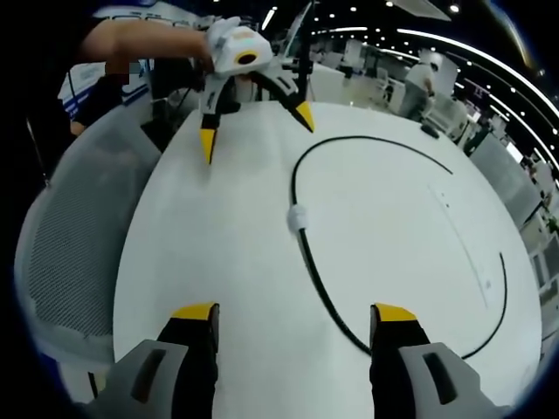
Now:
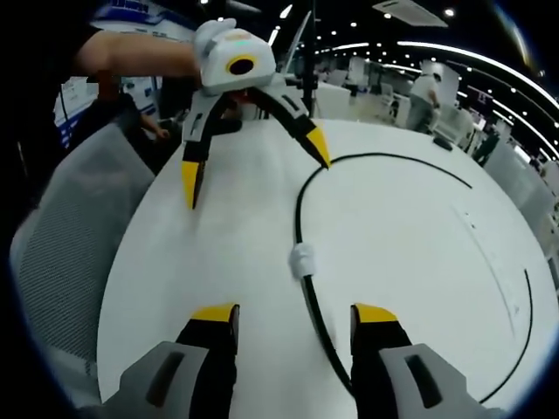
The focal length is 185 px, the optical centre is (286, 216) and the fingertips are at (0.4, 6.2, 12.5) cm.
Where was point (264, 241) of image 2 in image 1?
[265, 203]
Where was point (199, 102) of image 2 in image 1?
[212, 83]
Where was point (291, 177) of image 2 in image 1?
[287, 154]
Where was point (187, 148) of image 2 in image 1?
[204, 119]
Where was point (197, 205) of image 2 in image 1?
[211, 165]
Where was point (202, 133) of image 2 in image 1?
[215, 108]
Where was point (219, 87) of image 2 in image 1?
[228, 73]
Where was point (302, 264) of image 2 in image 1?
[297, 220]
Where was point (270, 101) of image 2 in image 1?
[267, 81]
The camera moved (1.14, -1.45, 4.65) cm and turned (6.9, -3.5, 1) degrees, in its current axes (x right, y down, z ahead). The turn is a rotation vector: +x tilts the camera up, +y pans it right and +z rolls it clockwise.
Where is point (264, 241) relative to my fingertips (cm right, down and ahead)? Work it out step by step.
Match in image 1: (265, 203)
Lens distortion: small
With the camera's turn undone = (265, 203) rotated by (-6.9, 3.5, -1) degrees = (276, 226)
Parallax in y = 226 - 241 = -15 px
Pixels from centre = 226 - 216 = 10 px
Depth = (focal length × move down - pixels from centre × move ahead) / parallax = (185 × (-1.45) - 10 × 4.65) / (-15) = (-268.25 - 46.5) / (-15) = -314.75 / (-15) = 21.0 cm
Right of the camera = (x - centre x) × depth / focal length = (264 - 286) × 21.0 / 185 = -2.5 cm
Down from the camera = (y - centre y) × depth / focal length = (241 - 216) × 21.0 / 185 = 2.8 cm
From the fingertips = (right, down, depth) - fingertips = (-2.5, 2.8, 21.0) - (0.4, 6.2, 12.5) = (-2.9, -3.4, 8.5) cm
If I closed now, would that point be between the fingertips? no
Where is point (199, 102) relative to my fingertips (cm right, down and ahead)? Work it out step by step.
Match in image 1: (212, 83)
Lens distortion: large, but it has little effect on this depth
With the camera's turn undone = (212, 83) rotated by (-6.9, 3.5, -1) degrees = (228, 118)
Parallax in x = 228 - 199 = 29 px
Pixels from centre = 228 - 286 = -58 px
Depth = (focal length × move right - pixels from centre × move ahead) / parallax = (185 × 1.14 - (-58) × 4.65) / 29 = (210.9 - (-269.7)) / 29 = 480.6 / 29 = 16.6 cm
Right of the camera ≈ -9.9 cm
Down from the camera ≈ -13.1 cm
From the fingertips = (right, down, depth) - fingertips = (-9.9, -13.1, 16.6) - (0.4, 6.2, 12.5) = (-10.3, -19.3, 4.1) cm
If I closed now, would that point be between the fingertips? no
